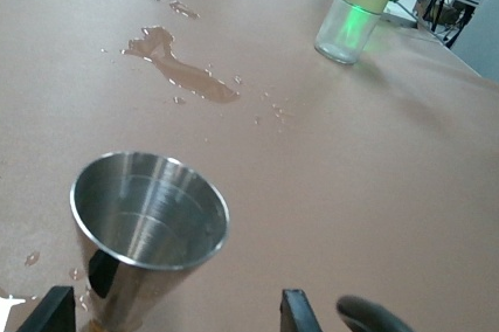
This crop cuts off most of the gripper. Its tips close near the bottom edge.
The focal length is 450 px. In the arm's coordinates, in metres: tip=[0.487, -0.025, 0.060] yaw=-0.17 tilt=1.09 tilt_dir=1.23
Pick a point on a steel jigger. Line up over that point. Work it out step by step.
Steel jigger: pixel (150, 214)
Going straight down, the gripper lands at: (177, 320)
Gap right in the image: about -0.019 m
Gap up in the image: about 0.016 m
Image right, in the arm's axes = (cos(yaw), sin(yaw)) = (cos(-0.17), sin(-0.17)) = (0.986, -0.169)
Image up, in the arm's axes = (-sin(yaw), cos(yaw)) = (0.169, 0.986)
Move = gap right * image right + gap up * image up = -0.019 * (0.986, -0.169) + 0.016 * (0.169, 0.986) = (-0.016, 0.019) m
Goal = tip + move = (0.487, -0.025) + (-0.016, 0.019) = (0.471, -0.006) m
Distance to move = sqrt((-0.016)^2 + 0.019^2) = 0.025 m
Lined up before the move (within 0.02 m)? 0.025 >= 0.02, so no
